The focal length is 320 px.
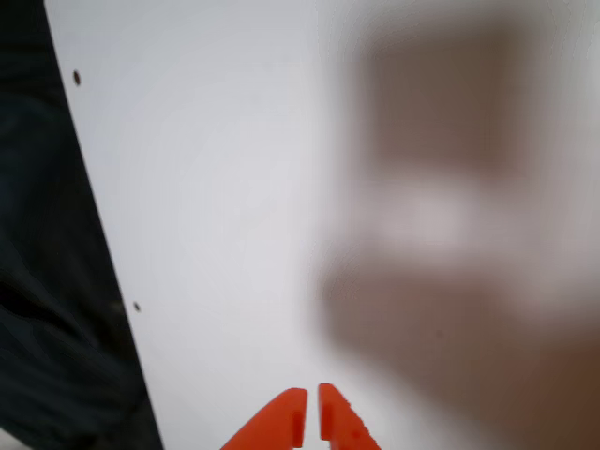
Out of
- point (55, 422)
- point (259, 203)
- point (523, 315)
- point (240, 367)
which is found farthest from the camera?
point (55, 422)

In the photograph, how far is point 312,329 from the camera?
0.472 ft

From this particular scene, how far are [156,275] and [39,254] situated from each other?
229 mm

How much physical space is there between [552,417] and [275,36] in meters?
0.149

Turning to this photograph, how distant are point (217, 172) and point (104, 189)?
4.44 inches

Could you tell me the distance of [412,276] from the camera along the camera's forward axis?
4.27 inches

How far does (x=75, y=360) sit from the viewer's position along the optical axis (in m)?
0.428

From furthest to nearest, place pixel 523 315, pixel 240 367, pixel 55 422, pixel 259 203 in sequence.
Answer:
pixel 55 422 → pixel 240 367 → pixel 259 203 → pixel 523 315

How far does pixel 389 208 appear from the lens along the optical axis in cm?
10.5

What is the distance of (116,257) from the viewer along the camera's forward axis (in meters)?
0.242

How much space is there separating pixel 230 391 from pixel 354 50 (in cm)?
20.0

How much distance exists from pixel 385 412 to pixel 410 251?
0.249 ft

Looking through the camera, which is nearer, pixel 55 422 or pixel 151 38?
pixel 151 38

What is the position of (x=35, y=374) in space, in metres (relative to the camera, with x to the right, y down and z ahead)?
(-0.365, 0.200, 0.445)

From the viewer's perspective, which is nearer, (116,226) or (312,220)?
(312,220)

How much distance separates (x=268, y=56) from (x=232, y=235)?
0.078m

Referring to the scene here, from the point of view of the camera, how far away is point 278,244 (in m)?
0.138

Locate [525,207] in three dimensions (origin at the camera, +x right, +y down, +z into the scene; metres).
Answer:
(0.060, -0.006, 0.085)

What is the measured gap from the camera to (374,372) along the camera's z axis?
133 millimetres

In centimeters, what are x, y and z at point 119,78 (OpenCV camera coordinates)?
(-8.8, -7.5, 16.1)

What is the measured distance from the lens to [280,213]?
13.1 centimetres

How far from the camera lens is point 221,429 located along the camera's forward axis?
235 millimetres
